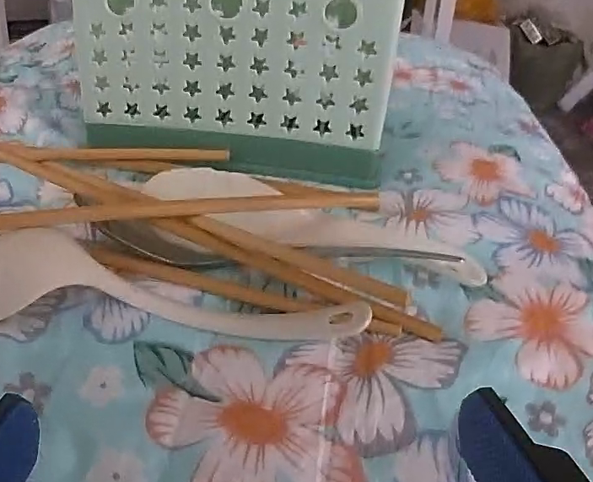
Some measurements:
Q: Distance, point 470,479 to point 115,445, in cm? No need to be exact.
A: Taking depth into account, point 470,479 and point 115,445 are 12 cm apart.
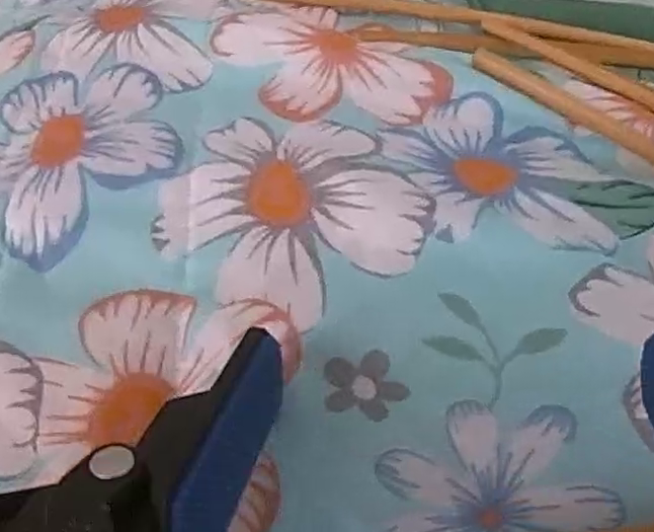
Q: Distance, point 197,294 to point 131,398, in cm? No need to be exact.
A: Taking depth into account, point 197,294 and point 131,398 are 3 cm apart.
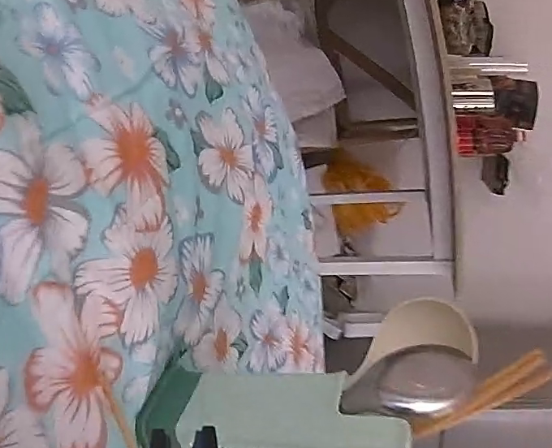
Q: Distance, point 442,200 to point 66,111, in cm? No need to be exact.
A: Taking depth into account, point 442,200 and point 66,111 are 86 cm apart.
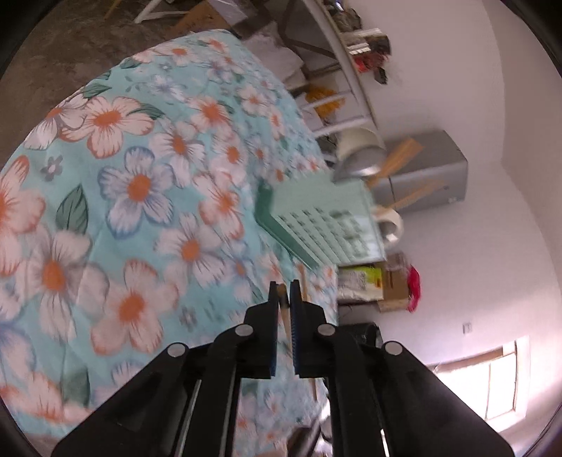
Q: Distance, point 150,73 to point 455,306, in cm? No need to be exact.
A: Taking depth into account, point 150,73 and point 455,306 are 230 cm apart.
